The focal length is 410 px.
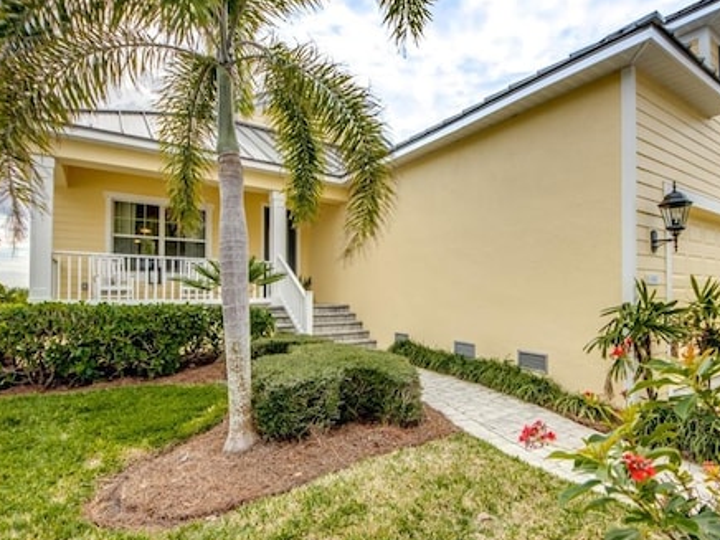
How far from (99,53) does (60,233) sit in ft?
22.3

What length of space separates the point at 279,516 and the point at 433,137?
6.46 metres

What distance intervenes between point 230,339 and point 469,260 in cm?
464

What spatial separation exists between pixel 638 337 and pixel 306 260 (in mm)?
9278

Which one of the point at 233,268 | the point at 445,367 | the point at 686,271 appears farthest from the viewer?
the point at 445,367

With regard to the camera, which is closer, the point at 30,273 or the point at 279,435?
the point at 279,435

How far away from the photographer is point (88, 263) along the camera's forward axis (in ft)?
29.0

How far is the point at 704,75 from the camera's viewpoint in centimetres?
504

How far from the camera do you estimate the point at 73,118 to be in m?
4.27

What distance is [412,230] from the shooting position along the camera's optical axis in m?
8.69

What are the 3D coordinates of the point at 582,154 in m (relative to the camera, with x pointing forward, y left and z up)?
(5.36, -3.06, 1.57)

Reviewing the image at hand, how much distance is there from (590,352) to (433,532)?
3536mm

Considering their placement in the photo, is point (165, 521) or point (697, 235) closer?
point (165, 521)

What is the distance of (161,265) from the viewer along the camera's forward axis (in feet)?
30.7

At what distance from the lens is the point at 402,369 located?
4.63 m

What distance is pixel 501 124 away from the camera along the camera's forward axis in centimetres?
657

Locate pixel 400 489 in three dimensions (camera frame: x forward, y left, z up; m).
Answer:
(3.21, -0.34, -1.77)

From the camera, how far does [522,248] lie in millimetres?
6157

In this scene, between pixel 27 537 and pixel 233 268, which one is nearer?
pixel 27 537

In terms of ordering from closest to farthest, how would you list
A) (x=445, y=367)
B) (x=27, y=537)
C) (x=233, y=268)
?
(x=27, y=537) < (x=233, y=268) < (x=445, y=367)

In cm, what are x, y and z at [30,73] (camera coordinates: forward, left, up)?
(378, 272, 164)

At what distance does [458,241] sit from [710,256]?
4.05 meters

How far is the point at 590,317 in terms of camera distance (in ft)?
16.8
